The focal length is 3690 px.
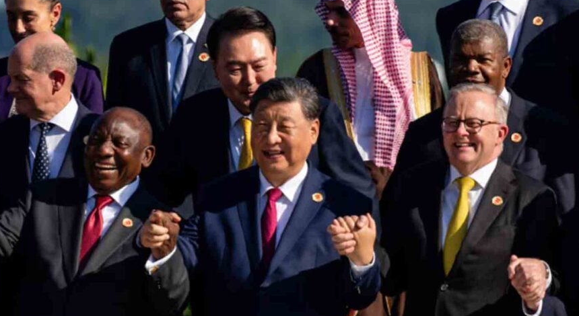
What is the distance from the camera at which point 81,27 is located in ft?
106

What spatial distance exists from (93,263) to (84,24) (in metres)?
16.3

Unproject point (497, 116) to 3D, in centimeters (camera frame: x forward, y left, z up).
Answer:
(1631, -92, 18)

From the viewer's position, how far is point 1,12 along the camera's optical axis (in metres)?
33.7

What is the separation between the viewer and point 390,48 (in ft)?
61.2

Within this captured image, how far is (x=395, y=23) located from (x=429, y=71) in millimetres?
302

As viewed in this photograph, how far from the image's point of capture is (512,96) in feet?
57.4

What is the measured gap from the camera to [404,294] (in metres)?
17.0

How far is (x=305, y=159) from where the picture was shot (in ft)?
53.2

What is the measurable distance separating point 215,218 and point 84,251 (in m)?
0.71

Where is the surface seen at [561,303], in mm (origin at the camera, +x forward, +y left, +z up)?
(15789, -1162, -624)

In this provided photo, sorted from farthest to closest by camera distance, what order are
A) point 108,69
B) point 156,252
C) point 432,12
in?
point 432,12, point 108,69, point 156,252

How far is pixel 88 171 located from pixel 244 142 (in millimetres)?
1134

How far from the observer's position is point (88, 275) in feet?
53.1

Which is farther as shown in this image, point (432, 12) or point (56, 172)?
point (432, 12)

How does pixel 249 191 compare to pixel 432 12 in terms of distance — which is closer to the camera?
pixel 249 191

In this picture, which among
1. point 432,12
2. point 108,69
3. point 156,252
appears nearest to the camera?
point 156,252

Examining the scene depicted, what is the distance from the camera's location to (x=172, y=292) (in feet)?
51.4

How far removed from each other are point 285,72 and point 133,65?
27.3 feet

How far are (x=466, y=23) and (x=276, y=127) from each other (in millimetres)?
1832

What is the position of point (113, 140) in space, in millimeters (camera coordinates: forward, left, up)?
(16562, 790, 77)

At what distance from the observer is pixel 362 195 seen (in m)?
16.1
